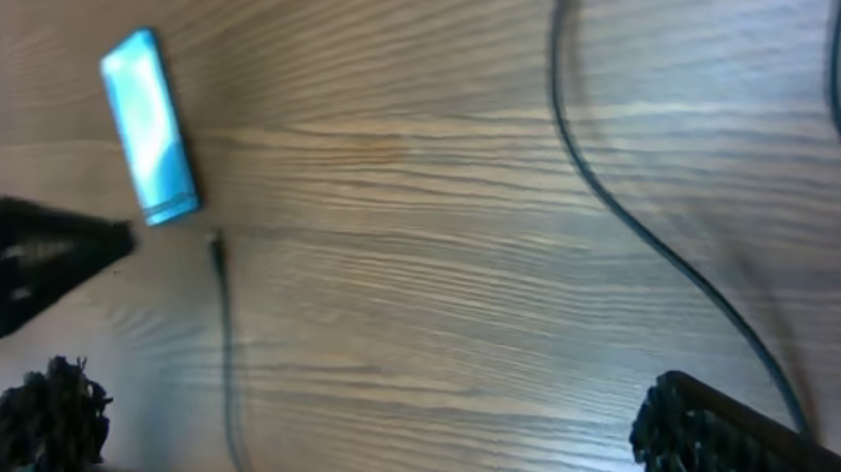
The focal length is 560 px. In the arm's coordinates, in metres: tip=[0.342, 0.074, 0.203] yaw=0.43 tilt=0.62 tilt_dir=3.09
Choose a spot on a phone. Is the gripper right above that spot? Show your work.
Phone: pixel (134, 76)
Spot straight below the gripper: (619, 206)
Error right in the picture ≈ -0.386 m
Error up in the picture ≈ 0.072 m
Picture right, in the arm's axes = (cos(yaw), sin(yaw)) = (cos(0.43), sin(0.43)) = (0.909, 0.417)
Picture up, in the arm's axes = (-sin(yaw), cos(yaw)) = (-0.417, 0.909)
Move = error right × picture right + error up × picture up = -0.386 × (0.909, 0.417) + 0.072 × (-0.417, 0.909) = (-0.381, -0.096) m
Goal = tip + move = (0.342, 0.074) + (-0.381, -0.096) = (-0.039, -0.022) m
Distance to move = √((-0.381)² + (-0.096)²) = 0.393 m
Lined up (within 0.02 m)? 0.393 ≥ 0.02, so no
